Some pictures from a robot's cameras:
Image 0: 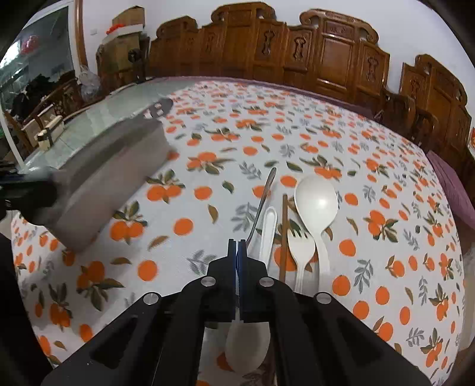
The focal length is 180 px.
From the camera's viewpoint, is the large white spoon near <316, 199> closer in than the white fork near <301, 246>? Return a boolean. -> False
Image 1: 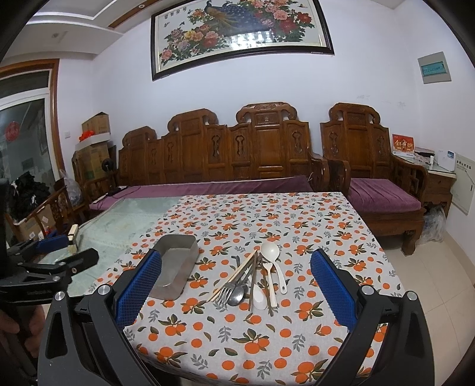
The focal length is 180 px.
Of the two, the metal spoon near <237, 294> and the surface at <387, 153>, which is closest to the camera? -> The metal spoon near <237, 294>
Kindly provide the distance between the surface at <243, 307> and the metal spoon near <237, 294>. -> 1.4 in
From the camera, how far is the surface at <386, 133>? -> 45.4 in
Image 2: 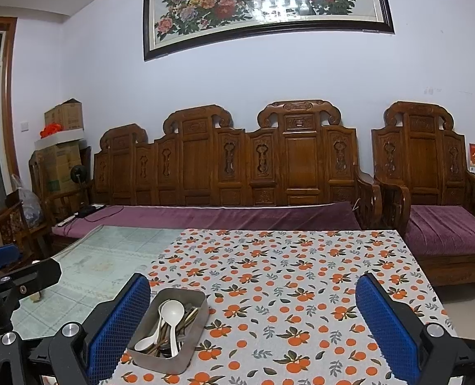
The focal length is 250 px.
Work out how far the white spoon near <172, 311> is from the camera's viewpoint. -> 20.5 in
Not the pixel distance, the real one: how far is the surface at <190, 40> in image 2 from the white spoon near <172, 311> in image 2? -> 69.7 in
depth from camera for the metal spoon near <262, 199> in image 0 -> 7.9 in
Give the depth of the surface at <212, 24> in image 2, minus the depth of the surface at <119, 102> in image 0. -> 38.4 in
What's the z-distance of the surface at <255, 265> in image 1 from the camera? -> 17.9 in
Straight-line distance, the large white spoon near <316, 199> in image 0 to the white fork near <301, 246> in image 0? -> 2.3 in
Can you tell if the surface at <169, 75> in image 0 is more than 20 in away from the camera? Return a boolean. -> True
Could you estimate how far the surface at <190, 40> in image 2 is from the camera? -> 63.0 in
